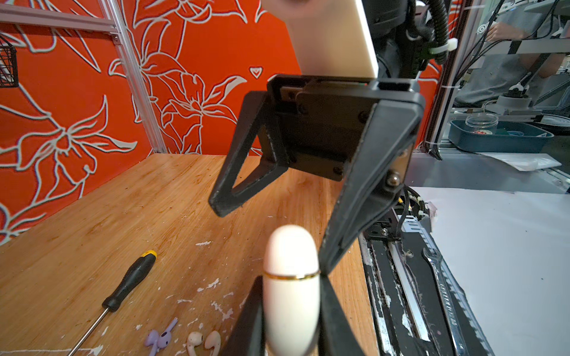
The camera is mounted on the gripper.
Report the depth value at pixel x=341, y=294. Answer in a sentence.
The depth is 29.2 cm.
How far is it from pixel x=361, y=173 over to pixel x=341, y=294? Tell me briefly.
Close to 26.8 cm.
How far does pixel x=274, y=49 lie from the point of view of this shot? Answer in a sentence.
Pixel x=274, y=49 sits about 62.5 cm away.
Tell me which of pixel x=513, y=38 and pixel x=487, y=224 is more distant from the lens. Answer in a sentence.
I think pixel x=513, y=38.
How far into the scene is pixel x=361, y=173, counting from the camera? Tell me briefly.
About 8.8 cm from the camera.
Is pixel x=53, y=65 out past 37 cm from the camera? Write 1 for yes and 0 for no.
1
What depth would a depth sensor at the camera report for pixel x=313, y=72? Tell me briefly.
13.9 cm from the camera.
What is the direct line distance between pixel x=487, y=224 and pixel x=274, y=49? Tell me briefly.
67.2 cm
